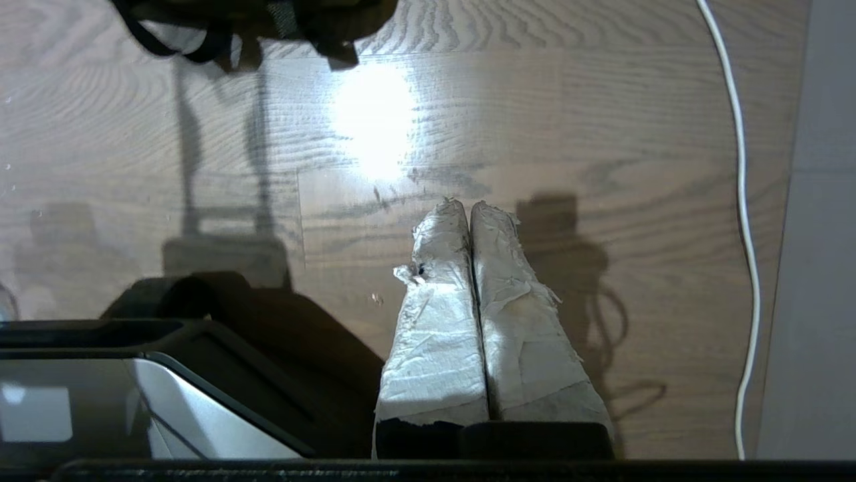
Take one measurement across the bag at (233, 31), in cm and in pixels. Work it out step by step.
Physical size: about 25.1 cm
Edge pixels: (129, 31), (376, 31)
Size in the image = 376 - 129 = 247 px
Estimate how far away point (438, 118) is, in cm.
52.4
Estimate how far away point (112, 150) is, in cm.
54.5
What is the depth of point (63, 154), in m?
0.548
